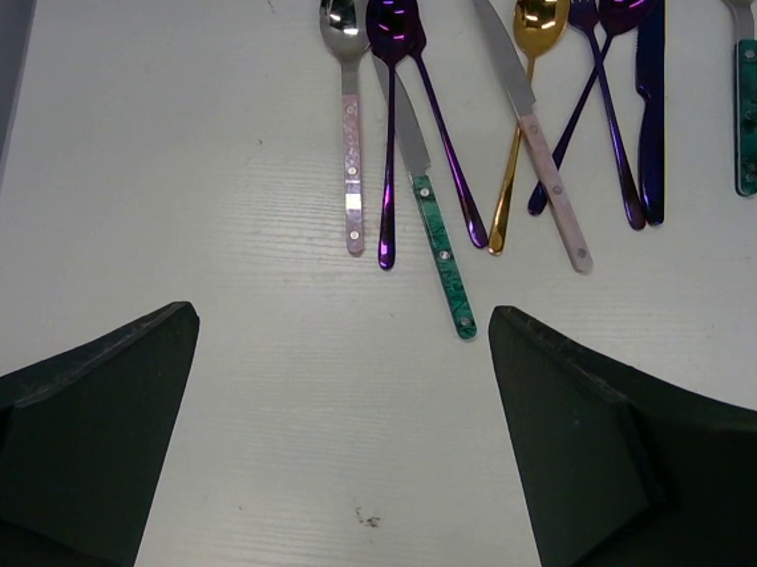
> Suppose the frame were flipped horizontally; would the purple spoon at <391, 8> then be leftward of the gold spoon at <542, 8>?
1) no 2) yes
1) no
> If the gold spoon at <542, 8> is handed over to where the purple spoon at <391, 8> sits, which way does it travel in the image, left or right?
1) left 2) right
1) left
